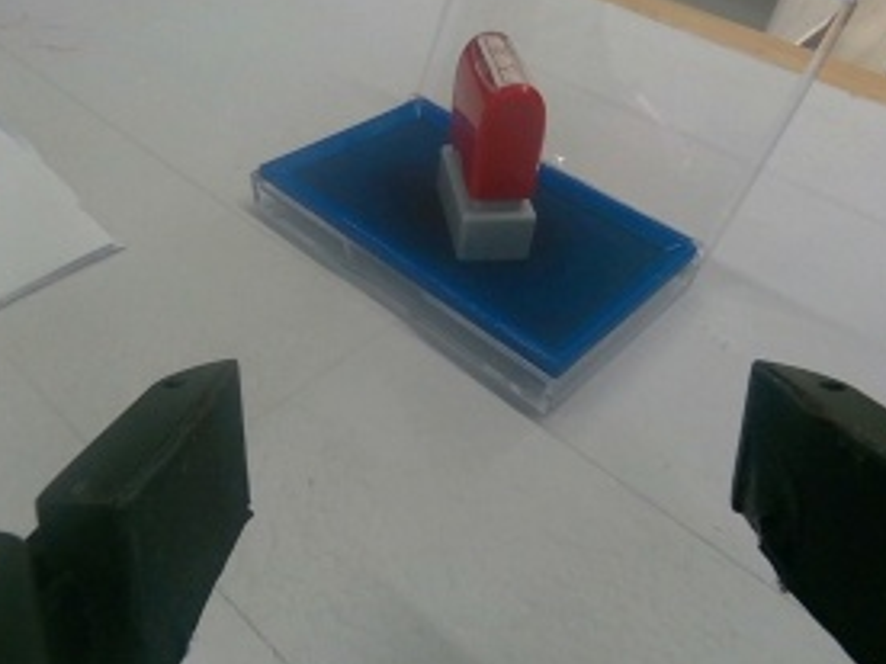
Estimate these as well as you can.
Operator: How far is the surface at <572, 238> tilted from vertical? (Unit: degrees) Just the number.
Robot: 88
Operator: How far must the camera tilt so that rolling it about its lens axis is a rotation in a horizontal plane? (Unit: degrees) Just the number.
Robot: 45
